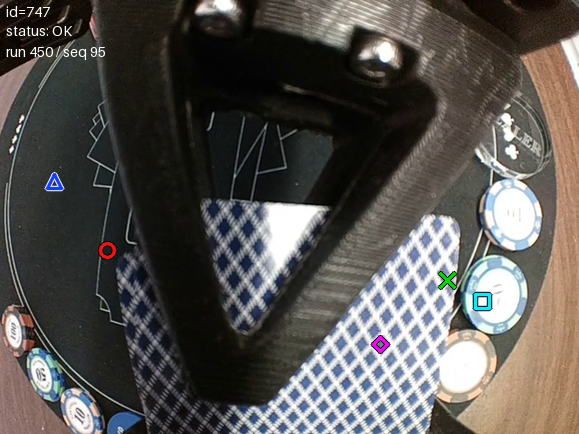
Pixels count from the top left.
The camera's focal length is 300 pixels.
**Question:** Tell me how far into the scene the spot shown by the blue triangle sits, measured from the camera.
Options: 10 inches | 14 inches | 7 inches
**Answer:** 7 inches

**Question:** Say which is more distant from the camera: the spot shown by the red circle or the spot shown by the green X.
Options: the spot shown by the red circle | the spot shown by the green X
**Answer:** the spot shown by the red circle

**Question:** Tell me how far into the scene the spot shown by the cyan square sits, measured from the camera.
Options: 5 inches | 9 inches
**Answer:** 5 inches

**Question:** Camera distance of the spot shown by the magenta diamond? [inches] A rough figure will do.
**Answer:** 2 inches

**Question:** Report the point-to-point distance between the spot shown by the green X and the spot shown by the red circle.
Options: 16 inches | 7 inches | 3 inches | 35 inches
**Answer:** 7 inches

